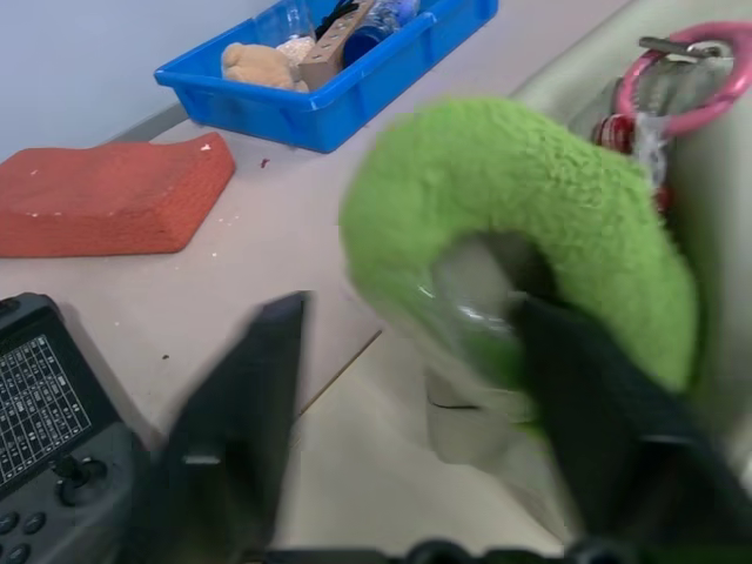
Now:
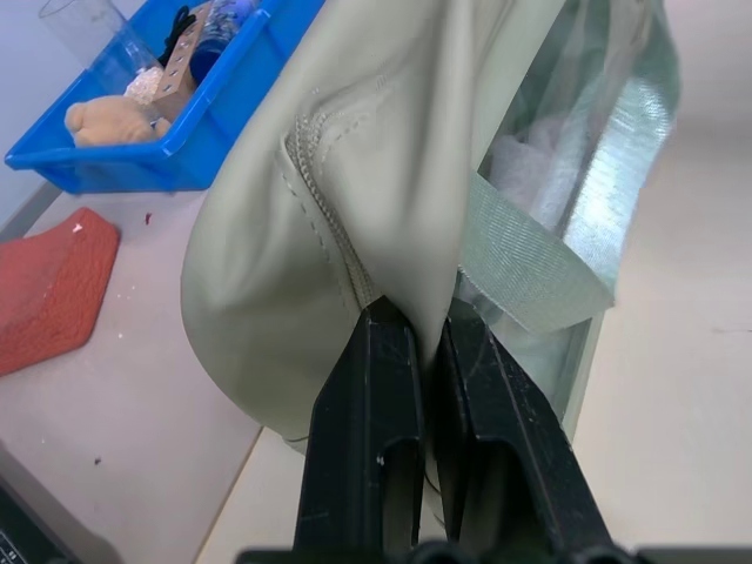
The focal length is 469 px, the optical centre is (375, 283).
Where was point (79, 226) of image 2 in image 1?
[207, 146]
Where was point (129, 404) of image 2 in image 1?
[210, 315]
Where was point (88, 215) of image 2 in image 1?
[217, 140]
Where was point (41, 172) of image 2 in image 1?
[180, 93]
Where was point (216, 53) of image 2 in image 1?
[375, 40]
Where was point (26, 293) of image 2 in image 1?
[144, 188]
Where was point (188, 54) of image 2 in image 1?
[344, 34]
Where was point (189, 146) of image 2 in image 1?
[331, 108]
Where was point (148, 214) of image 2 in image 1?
[265, 159]
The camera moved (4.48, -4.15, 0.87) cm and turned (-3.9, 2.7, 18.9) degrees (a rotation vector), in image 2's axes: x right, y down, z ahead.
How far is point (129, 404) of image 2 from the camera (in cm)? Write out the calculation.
Same point in image 1: (210, 315)
Lens distortion: small
Without the rotation = (210, 315) rotated by (3.9, -2.7, -18.9) degrees = (201, 340)
Shift in x = 201 − 129 = 72 px
Pixels from centre = 201 − 375 = -174 px
Depth = (focal length × move right − pixels from centre × move ahead) ÷ shift = (469 × 4.48 − (-174) × 0.87) ÷ 72 = (2101.12 − (-151.38)) ÷ 72 = 2252.5 ÷ 72 = 31.3 cm
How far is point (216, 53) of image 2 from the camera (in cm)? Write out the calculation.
Same point in image 1: (375, 40)
Lens distortion: small
Without the rotation = (375, 40) rotated by (3.9, -2.7, -18.9) degrees = (265, 15)
Shift in x = 265 − 216 = 49 px
Pixels from centre = 265 − 375 = -110 px
Depth = (focal length × move right − pixels from centre × move ahead) ÷ shift = (469 × 4.48 − (-110) × 0.87) ÷ 49 = (2101.12 − (-95.7)) ÷ 49 = 2196.82 ÷ 49 = 44.8 cm
